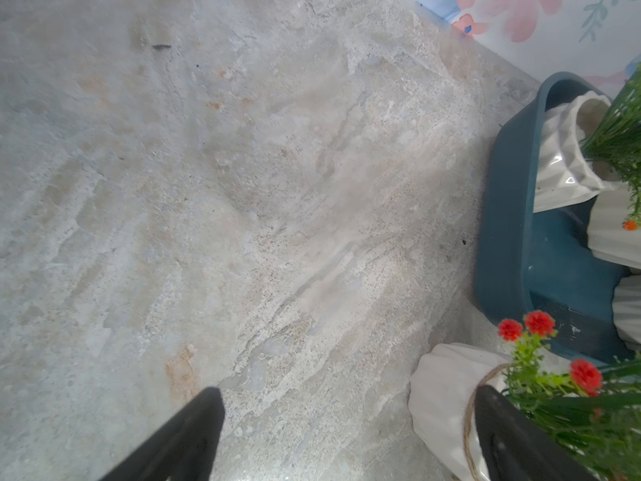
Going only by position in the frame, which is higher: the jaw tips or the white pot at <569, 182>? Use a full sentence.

The white pot at <569, 182> is higher in the frame.

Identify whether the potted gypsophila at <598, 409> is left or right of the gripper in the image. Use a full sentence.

To center on the potted gypsophila at <598, 409>, the arm must translate right.

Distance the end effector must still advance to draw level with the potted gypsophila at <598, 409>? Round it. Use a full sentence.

Moving straight along its axis, the tool tip reaches the level of the potted gypsophila at <598, 409> after 2 cm.

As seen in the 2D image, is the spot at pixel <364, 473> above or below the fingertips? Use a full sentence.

The spot at pixel <364, 473> appears below the fingertips in the 2D image.

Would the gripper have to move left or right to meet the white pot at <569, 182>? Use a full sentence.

To line up with the white pot at <569, 182>, the gripper must shift right.

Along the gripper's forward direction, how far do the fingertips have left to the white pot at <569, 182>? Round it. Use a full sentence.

Looking down the gripper's axis, the fingertips are behind the white pot at <569, 182> by 18 cm.

